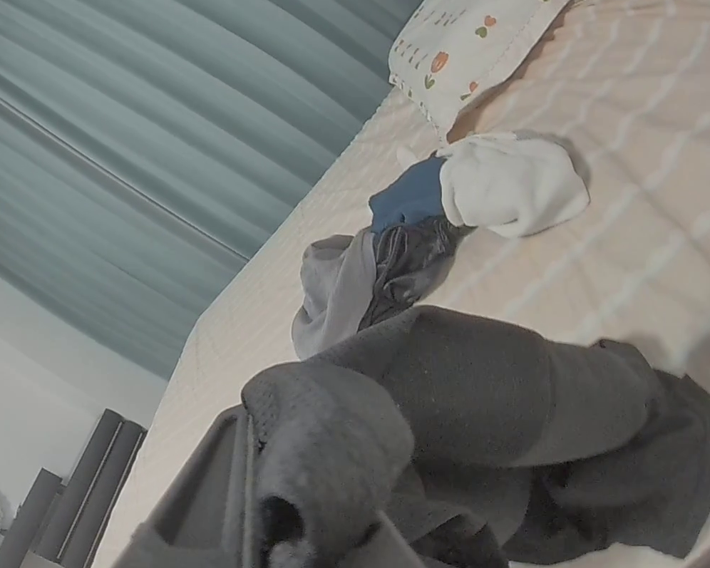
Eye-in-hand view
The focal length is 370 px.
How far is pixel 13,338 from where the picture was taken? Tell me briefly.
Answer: Maybe 2.05 m.
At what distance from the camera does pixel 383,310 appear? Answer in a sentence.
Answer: Pixel 383,310 sits about 0.55 m away.
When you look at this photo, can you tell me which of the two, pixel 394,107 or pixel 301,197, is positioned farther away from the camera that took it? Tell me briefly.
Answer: pixel 301,197
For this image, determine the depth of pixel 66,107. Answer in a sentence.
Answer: It's 1.35 m away.
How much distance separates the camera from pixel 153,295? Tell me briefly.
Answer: Around 2.25 m.
